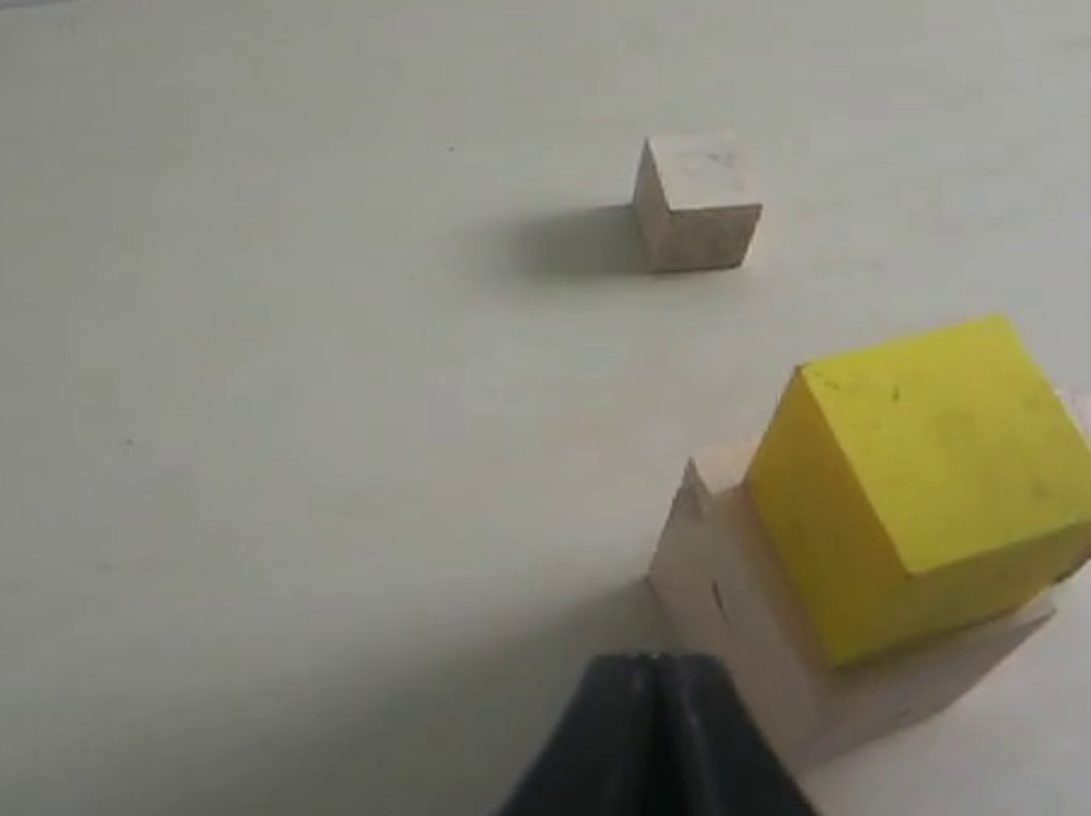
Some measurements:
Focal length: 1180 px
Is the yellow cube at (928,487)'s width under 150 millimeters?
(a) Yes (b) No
(a) Yes
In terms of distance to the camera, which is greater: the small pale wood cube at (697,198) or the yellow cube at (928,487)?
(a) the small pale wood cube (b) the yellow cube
(a) the small pale wood cube
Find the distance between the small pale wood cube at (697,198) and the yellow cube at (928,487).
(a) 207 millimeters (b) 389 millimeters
(a) 207 millimeters
